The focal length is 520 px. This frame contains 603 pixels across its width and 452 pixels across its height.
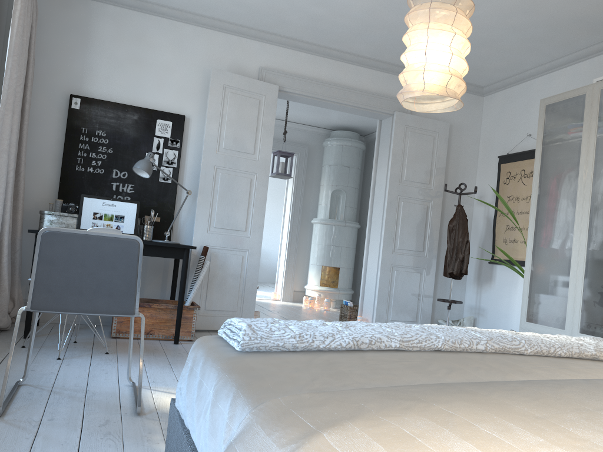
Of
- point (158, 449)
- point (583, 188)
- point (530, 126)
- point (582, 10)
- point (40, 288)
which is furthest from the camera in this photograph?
point (530, 126)

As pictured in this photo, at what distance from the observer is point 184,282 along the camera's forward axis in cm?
401

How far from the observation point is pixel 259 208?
192 inches

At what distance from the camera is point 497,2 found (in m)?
3.92

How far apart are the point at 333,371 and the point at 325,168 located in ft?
23.3

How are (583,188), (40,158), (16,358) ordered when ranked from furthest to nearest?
(40,158) → (583,188) → (16,358)

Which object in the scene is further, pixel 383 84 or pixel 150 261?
pixel 383 84

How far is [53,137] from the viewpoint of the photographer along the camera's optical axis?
4353mm

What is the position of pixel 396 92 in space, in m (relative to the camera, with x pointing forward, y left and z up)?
(5.48, -1.00, 1.51)

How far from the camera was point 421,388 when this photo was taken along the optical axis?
94 centimetres

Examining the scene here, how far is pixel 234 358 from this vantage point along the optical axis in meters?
1.25

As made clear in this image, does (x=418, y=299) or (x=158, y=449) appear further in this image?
(x=418, y=299)

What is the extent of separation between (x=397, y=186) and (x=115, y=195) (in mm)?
2750

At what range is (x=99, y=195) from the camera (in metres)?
4.42

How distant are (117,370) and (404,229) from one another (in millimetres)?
3311

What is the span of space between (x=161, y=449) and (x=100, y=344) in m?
1.97

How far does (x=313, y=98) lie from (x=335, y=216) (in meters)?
3.13

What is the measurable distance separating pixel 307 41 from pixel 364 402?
4668mm

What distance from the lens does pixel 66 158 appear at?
4.34 m

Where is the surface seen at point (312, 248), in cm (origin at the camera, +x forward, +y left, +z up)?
(811, -17, -20)

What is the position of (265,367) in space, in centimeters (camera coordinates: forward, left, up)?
(116, 8, -29)

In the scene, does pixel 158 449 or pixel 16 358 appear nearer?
pixel 158 449

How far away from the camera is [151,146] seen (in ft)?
15.0
